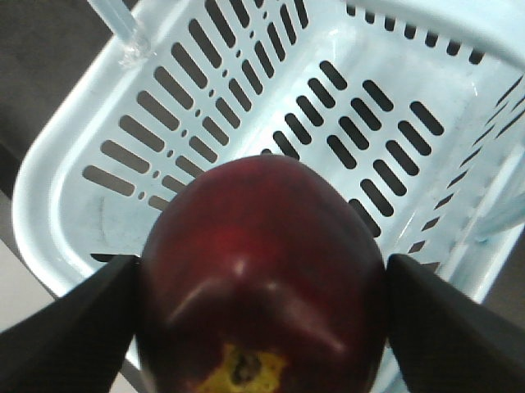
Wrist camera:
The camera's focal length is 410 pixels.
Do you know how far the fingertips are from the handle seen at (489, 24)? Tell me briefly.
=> 0.111 metres in a straight line.
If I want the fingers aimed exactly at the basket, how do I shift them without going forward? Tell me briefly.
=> Shift it 0.106 metres to the right and 0.011 metres up.
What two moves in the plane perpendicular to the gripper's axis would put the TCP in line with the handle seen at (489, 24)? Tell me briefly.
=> Shift 0.074 metres to the right and 0.072 metres up.
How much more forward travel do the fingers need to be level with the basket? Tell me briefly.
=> The basket is 0.211 metres ahead.
